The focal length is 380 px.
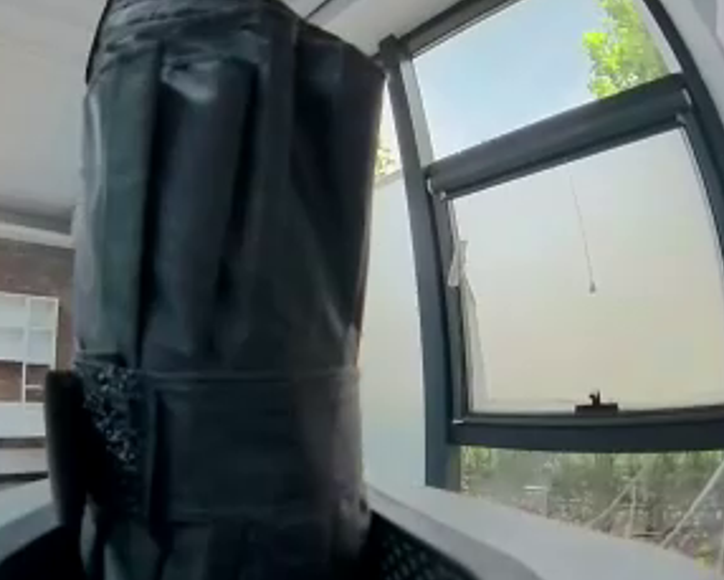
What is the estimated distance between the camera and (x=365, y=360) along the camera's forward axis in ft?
4.923

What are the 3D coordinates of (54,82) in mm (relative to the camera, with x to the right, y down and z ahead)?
(-1631, -1209, 1515)

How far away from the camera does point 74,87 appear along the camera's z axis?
1612mm

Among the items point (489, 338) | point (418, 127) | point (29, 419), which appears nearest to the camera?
point (489, 338)

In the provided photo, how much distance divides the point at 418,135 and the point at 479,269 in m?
0.538

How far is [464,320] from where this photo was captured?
1.286 metres

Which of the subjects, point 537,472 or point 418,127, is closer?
point 537,472

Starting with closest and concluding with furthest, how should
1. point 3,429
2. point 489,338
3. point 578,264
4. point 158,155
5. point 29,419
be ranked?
point 158,155
point 578,264
point 489,338
point 3,429
point 29,419

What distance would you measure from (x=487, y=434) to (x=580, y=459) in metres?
0.279

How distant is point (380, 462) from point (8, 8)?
2.522m

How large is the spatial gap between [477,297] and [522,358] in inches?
9.21

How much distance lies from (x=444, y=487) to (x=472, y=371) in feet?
1.241

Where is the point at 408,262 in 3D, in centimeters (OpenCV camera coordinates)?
(17.1, -10.0, 142.9)

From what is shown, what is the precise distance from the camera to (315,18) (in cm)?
140.2

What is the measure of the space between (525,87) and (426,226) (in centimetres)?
58.4

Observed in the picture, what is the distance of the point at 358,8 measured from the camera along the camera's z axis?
131.6 cm

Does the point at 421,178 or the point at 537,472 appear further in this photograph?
the point at 421,178

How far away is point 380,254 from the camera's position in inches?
59.36

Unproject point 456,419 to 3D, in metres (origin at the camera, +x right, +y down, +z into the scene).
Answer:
(0.311, 0.404, 1.225)

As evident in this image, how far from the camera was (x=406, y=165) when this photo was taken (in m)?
1.396

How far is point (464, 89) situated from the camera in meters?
1.368

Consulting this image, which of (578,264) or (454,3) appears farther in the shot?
(454,3)

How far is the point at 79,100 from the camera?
1718 mm
